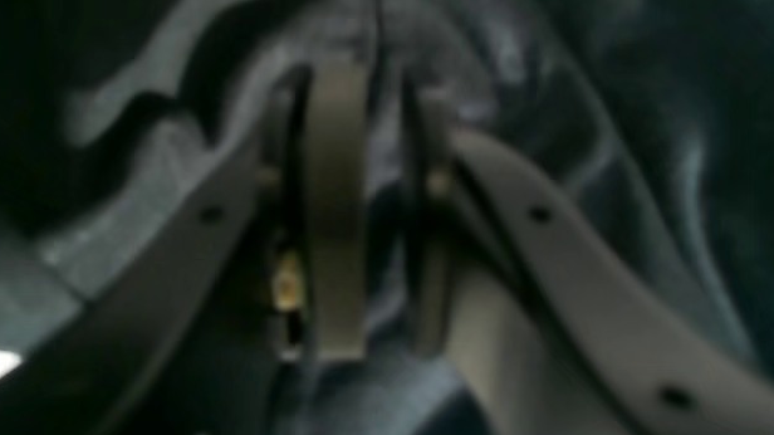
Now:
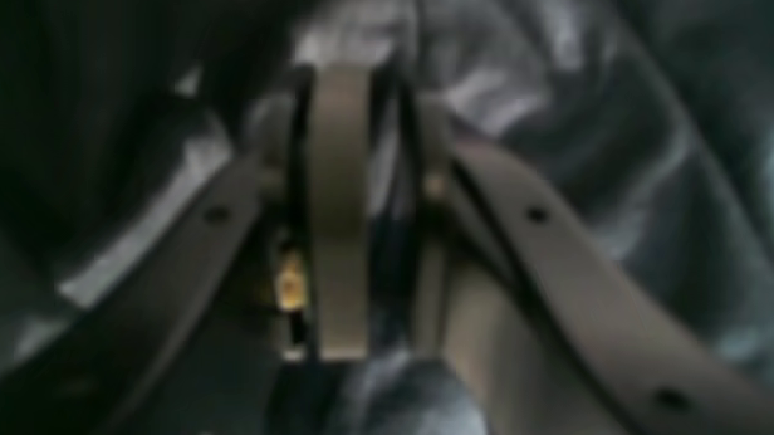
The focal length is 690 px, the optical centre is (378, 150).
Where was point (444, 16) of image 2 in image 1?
[400, 31]
